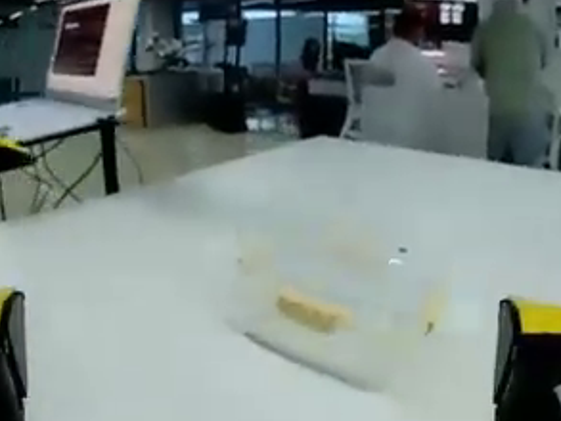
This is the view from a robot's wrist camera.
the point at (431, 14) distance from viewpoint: 2.870 m
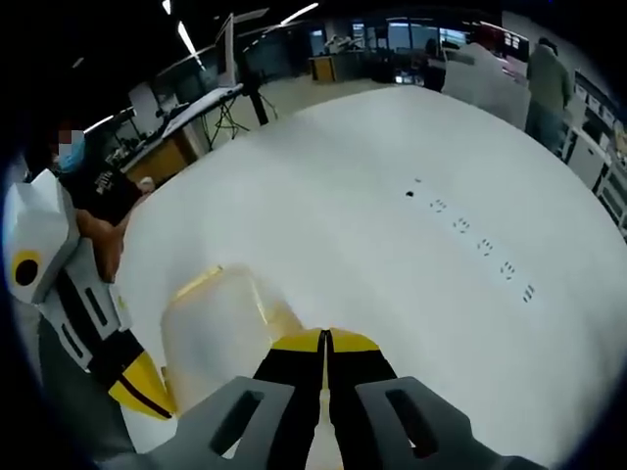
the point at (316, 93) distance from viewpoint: 3.249 m
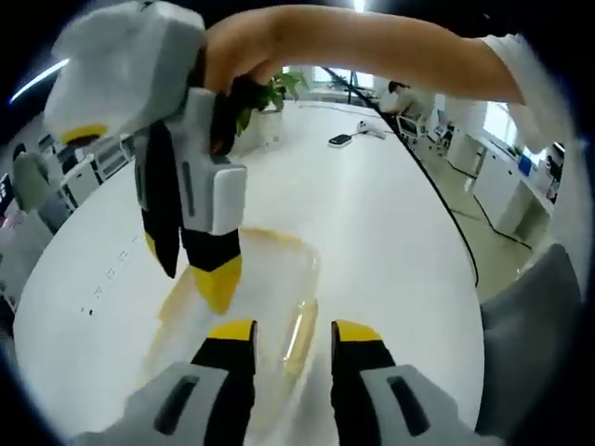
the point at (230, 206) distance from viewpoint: 0.084 m
